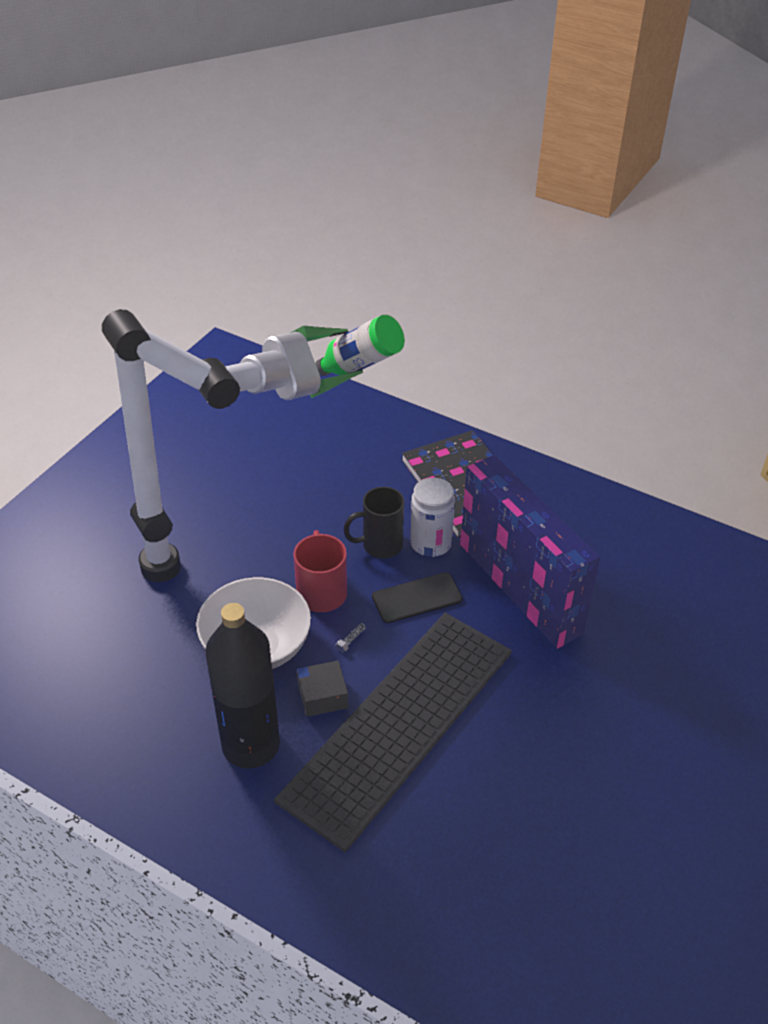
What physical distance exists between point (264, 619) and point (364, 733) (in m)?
0.28

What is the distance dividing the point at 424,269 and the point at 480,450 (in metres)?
1.70

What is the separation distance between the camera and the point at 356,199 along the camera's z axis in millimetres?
3996

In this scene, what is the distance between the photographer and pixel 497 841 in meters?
1.59

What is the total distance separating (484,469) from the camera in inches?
72.75

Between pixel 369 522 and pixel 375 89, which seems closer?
pixel 369 522

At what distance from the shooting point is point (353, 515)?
190.8 cm

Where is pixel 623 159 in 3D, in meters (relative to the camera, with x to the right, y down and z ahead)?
(0.810, -1.192, 3.809)

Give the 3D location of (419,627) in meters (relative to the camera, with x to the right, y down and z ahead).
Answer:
(0.059, 0.190, 1.856)

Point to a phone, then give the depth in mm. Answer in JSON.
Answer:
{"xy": [416, 597], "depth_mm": 1891}

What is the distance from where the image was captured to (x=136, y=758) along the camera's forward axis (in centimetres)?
167.8

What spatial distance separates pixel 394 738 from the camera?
1.69 metres

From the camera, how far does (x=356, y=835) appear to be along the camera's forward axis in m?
1.58

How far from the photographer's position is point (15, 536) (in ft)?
6.54

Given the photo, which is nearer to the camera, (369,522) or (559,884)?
(559,884)

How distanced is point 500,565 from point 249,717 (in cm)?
53.1

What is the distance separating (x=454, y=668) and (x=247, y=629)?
41.7 centimetres

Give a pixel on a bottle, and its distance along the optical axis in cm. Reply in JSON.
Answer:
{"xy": [363, 346], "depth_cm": 179.9}

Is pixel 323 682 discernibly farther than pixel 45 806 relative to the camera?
Yes
